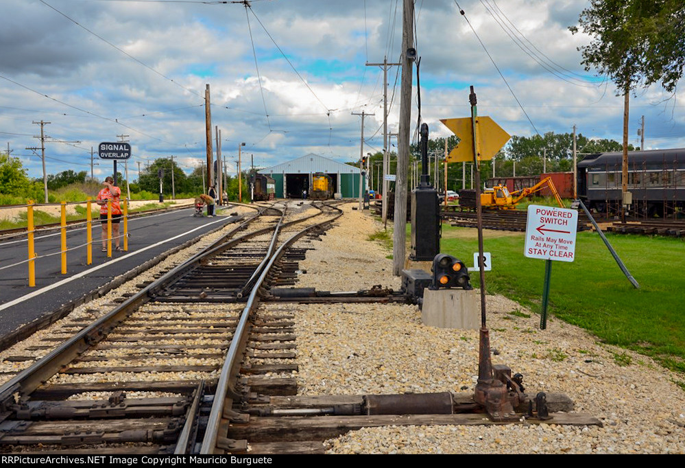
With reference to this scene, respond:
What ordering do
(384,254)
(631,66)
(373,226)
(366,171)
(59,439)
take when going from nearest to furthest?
(59,439), (631,66), (384,254), (373,226), (366,171)

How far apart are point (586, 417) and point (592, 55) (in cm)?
880

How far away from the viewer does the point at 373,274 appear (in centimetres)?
1280

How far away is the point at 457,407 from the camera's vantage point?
4.88m

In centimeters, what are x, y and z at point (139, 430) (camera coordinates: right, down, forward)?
(-140, 136, 416)

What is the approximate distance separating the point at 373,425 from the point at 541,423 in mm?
1297

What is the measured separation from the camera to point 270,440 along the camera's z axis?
423 centimetres

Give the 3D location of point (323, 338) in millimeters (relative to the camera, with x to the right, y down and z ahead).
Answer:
(-220, 1201, 6906)

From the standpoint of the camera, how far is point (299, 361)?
19.7 ft

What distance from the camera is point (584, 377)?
19.5 feet

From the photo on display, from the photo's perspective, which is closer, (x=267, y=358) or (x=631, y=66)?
(x=267, y=358)

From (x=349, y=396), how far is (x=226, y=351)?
1845 mm

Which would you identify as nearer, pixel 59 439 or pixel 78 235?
pixel 59 439

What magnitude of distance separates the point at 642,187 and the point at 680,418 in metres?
32.3

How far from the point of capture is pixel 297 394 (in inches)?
201

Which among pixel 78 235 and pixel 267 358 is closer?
pixel 267 358

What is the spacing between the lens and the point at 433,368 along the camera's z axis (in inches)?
231

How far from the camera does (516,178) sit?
196 ft

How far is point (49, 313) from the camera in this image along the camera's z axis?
7.94 meters

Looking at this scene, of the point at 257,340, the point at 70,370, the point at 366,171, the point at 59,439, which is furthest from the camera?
the point at 366,171

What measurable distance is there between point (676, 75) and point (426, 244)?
5257 mm

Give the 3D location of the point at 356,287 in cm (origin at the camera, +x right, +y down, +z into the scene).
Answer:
(26, 97, 1081)

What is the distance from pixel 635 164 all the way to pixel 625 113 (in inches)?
293
